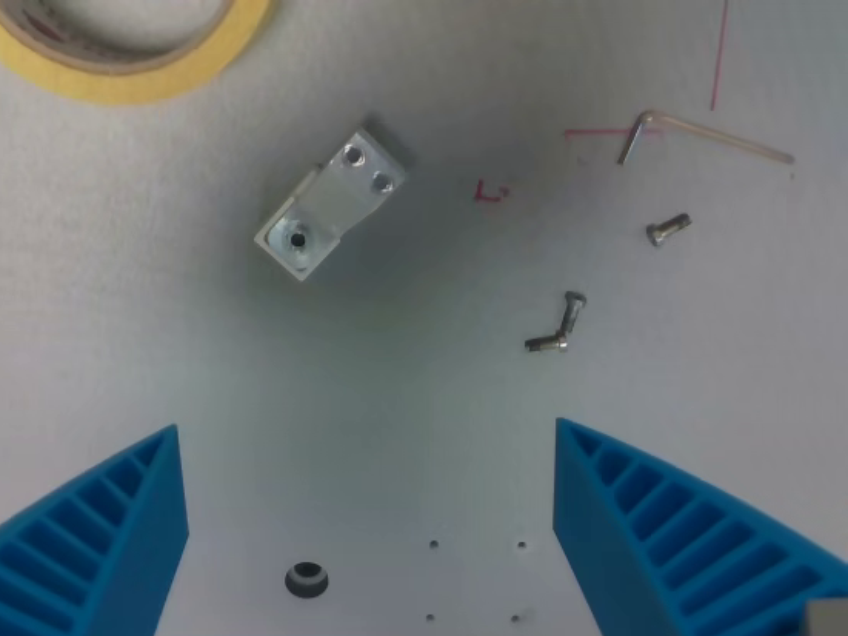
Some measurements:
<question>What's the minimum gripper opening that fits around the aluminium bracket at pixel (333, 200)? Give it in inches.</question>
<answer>0.7 inches.</answer>
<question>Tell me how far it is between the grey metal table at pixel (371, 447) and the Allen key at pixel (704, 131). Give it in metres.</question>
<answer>0.135 metres.</answer>
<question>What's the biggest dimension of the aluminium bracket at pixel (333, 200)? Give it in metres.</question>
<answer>0.043 metres.</answer>
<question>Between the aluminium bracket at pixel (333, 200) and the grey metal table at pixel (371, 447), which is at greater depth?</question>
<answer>The grey metal table.</answer>
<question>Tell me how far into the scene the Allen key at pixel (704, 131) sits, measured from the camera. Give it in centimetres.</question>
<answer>26.0 centimetres.</answer>
